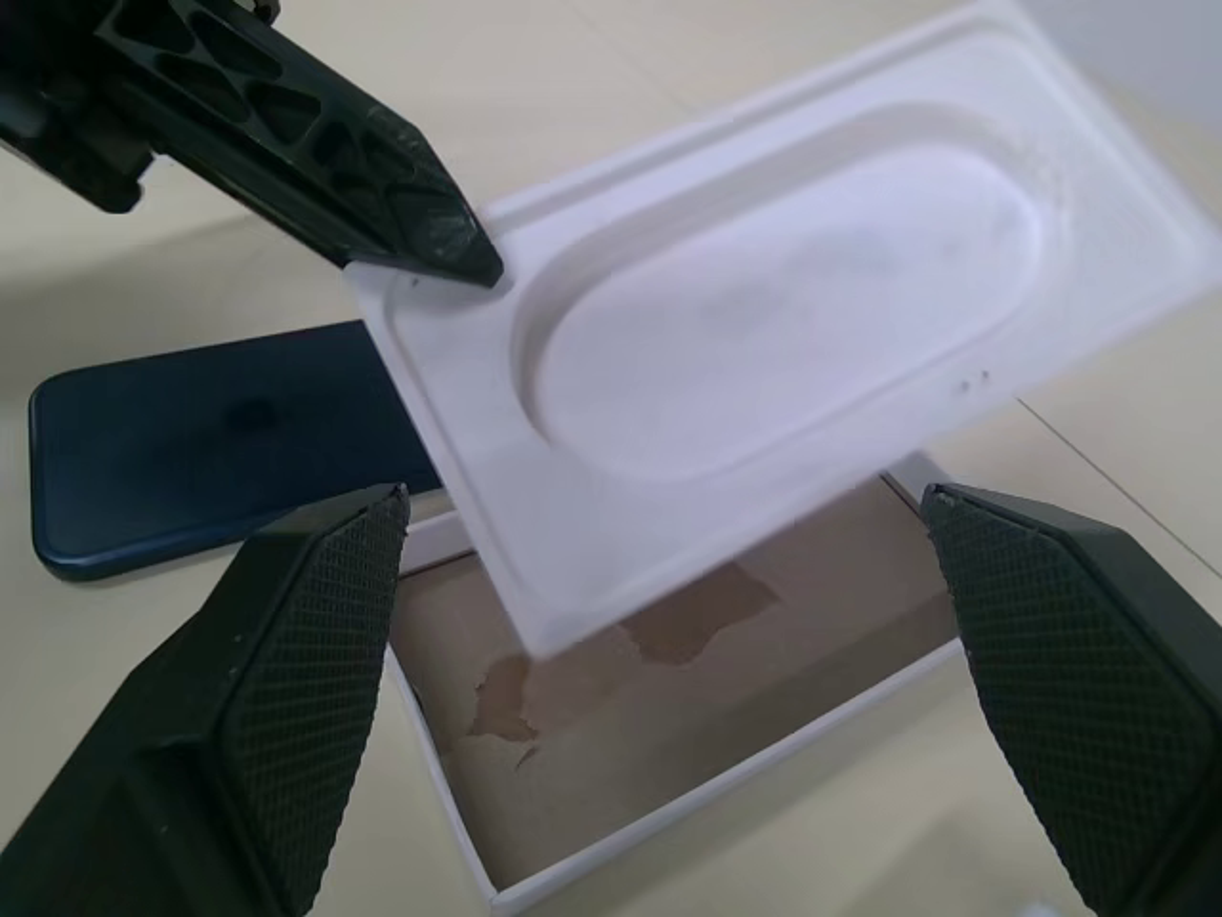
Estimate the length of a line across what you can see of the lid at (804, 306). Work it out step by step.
Actual size ≈ 7.7 cm
Opposite edges: (712, 119), (883, 464)
Apparent size = √((883 − 712)² + (464 − 119)²) = 385 px
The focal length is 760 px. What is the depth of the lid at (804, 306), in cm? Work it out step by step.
Depth = focal length × actual size ÷ apparent size = 760 × 7.7 ÷ 385 = 15.2 cm
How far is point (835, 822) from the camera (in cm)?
16.8
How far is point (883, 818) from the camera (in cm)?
17.0
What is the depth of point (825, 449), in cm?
13.8
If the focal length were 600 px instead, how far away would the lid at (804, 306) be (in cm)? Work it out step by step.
Depth = focal length × actual size ÷ apparent size = 600 × 7.7 ÷ 385 = 12.0 cm
